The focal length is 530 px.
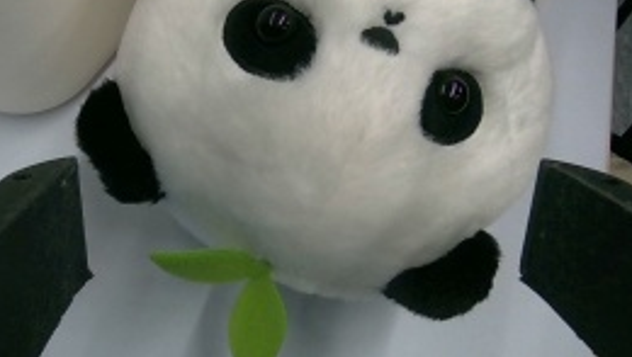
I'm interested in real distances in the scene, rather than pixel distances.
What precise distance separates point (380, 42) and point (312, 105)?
0.02 meters

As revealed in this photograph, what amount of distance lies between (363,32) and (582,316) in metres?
0.07

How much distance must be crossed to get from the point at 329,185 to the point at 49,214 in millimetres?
67

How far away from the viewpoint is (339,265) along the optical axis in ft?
0.47

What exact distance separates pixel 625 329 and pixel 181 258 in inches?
4.08

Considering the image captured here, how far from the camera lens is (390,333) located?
0.21 metres

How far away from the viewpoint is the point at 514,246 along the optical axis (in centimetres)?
23.4

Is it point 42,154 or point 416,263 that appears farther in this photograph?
point 42,154

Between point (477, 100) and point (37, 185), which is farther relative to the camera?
point (477, 100)

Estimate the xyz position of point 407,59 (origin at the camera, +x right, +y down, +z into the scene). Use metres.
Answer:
(0.021, -0.029, 0.127)

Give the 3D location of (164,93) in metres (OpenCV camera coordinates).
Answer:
(-0.041, -0.023, 0.136)

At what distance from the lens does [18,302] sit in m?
0.07

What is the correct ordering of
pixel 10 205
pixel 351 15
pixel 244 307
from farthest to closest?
pixel 244 307, pixel 351 15, pixel 10 205

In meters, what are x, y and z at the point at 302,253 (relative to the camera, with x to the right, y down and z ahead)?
(-0.004, 0.020, 0.140)

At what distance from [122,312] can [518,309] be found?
155 millimetres

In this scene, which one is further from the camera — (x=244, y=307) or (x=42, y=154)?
(x=42, y=154)

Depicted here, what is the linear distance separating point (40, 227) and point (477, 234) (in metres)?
0.12

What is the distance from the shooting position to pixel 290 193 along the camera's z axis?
0.434 ft

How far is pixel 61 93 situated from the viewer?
20.0cm

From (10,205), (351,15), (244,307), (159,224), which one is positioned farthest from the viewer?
(159,224)

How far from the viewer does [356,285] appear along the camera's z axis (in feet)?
0.50

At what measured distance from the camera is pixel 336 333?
203 millimetres

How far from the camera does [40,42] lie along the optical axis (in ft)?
0.54
